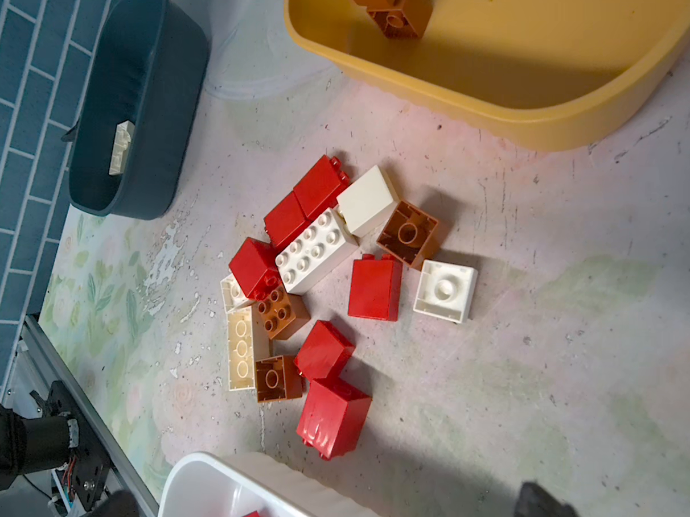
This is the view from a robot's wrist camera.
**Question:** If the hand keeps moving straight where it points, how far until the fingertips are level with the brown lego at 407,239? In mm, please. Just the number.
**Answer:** 180

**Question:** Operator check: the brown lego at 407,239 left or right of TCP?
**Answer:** right

